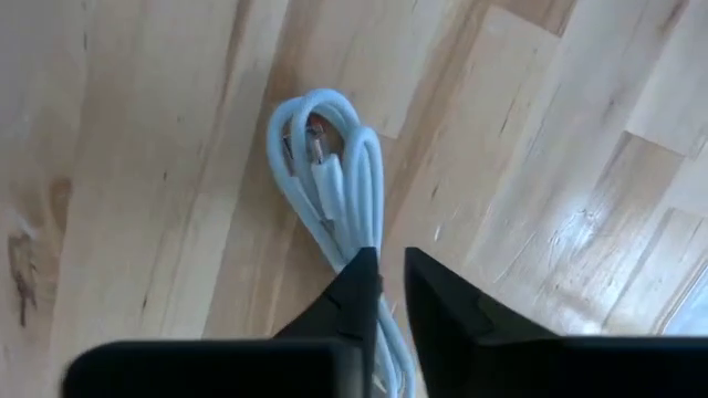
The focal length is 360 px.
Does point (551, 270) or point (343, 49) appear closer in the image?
point (343, 49)

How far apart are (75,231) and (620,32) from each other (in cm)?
19.3

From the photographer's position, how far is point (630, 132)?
143 mm

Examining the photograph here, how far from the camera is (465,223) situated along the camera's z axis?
138mm

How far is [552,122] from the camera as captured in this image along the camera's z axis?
0.435 feet

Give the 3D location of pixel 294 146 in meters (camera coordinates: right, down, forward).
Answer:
(-0.019, -0.016, 0.106)

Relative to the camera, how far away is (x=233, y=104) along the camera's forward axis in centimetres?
10.5

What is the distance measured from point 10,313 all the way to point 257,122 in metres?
0.096

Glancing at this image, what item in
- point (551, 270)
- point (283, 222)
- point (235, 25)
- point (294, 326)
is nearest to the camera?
point (294, 326)

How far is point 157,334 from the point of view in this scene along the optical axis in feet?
0.404

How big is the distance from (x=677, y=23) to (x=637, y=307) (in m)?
0.131

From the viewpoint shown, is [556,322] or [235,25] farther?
[556,322]

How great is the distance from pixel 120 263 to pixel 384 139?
94mm

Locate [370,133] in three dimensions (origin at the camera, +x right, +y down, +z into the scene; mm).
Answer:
(3, -21, 113)

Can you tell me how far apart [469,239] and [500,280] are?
0.090 ft

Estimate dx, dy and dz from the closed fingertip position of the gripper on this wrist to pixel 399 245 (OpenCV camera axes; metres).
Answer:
(0.004, -0.001, 0.025)

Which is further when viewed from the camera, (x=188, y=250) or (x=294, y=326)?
(x=188, y=250)

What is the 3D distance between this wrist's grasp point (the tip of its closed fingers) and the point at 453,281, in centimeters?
3.1

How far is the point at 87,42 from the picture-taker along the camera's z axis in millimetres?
92

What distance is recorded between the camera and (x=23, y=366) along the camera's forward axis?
0.380ft

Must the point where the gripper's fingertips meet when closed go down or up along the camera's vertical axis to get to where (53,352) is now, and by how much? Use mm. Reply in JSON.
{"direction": "down", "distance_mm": 31}

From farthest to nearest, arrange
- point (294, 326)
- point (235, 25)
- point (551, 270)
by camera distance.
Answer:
point (551, 270)
point (235, 25)
point (294, 326)

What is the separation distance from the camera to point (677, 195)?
0.526 ft

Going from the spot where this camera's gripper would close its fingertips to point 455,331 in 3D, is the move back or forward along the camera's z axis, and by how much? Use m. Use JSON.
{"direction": "back", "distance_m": 0.046}

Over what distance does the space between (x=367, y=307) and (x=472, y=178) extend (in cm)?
8.0

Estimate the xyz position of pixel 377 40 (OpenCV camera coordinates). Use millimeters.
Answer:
(5, -49, 109)

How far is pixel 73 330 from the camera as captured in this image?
116 millimetres
